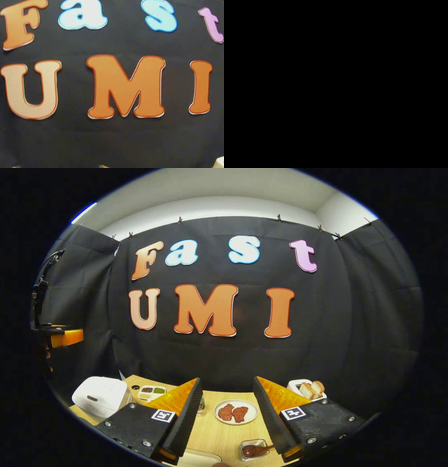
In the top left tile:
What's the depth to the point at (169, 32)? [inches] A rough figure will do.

Approximately 27 in.

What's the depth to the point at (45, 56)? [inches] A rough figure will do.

Approximately 27 in.

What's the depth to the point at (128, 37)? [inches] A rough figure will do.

Approximately 26 in.

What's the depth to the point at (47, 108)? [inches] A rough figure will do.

Approximately 27 in.

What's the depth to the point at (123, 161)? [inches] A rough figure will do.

Approximately 27 in.

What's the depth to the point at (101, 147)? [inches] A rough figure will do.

Approximately 27 in.

